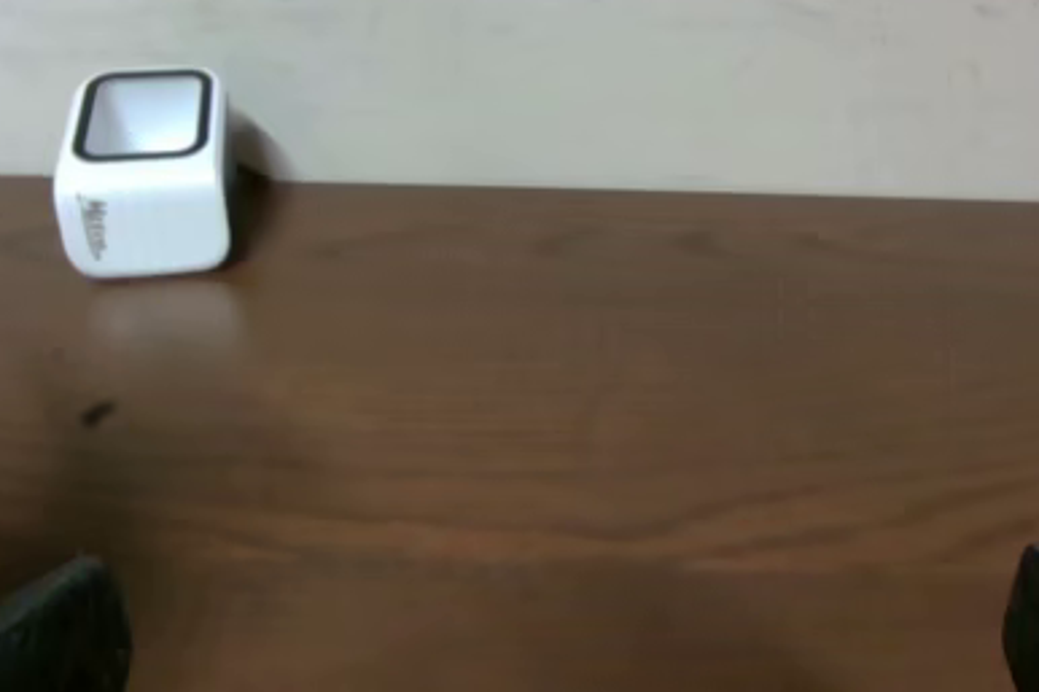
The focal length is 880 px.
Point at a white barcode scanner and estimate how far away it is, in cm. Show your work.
Position in the image: (144, 165)
Opposite edges: (55, 172), (230, 172)
Size in pixels = 230 - 55 = 175 px
Real size ~ 8.9 cm
Distance from the camera = focal length * real size / size in pixels = 880 * 8.9 / 175 = 44.8 cm
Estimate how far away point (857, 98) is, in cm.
57.8
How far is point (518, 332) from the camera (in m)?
0.450
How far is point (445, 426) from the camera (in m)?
0.384
